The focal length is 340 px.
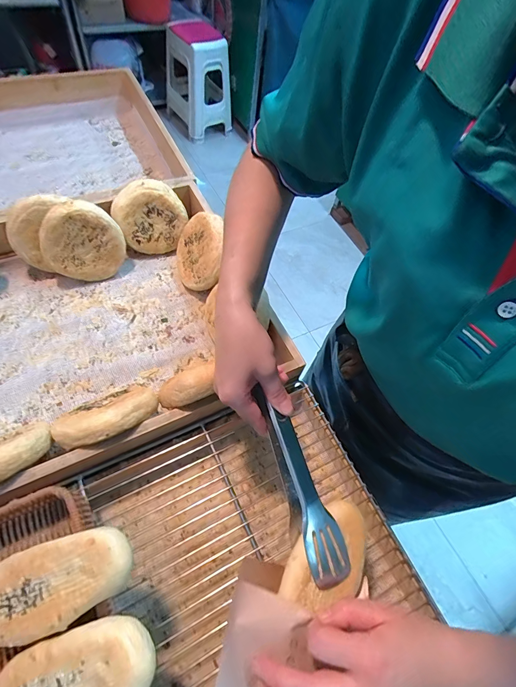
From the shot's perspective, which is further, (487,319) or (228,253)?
(228,253)

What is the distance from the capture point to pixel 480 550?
3.968ft

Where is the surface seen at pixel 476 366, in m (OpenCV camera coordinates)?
(0.137, 0.015, 0.210)

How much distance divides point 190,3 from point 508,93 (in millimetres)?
2461

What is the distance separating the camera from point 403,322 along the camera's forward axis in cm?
23.6

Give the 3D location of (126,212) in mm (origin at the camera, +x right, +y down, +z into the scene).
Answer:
(-211, -211, 539)

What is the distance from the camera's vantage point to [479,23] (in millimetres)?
156

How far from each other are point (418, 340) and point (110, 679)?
0.33 m

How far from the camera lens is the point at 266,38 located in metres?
1.73

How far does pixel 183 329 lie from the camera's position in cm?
53.7

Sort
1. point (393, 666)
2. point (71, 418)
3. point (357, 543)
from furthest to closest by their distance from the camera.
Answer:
point (71, 418)
point (357, 543)
point (393, 666)

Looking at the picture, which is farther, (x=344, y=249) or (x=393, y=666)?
(x=344, y=249)

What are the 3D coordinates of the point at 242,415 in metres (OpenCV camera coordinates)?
(-0.015, 0.072, 0.337)

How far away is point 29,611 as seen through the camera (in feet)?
0.90

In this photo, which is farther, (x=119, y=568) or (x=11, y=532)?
(x=11, y=532)

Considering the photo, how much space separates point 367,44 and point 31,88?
82.3 cm

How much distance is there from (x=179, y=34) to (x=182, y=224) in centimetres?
185.0

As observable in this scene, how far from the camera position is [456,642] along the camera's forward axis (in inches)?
10.11

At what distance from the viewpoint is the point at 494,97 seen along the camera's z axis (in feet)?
0.52

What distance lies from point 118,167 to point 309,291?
111.3 cm

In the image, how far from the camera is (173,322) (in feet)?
1.79

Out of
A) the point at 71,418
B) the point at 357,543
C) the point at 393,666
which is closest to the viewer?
the point at 393,666

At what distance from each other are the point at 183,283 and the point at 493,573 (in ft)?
4.74
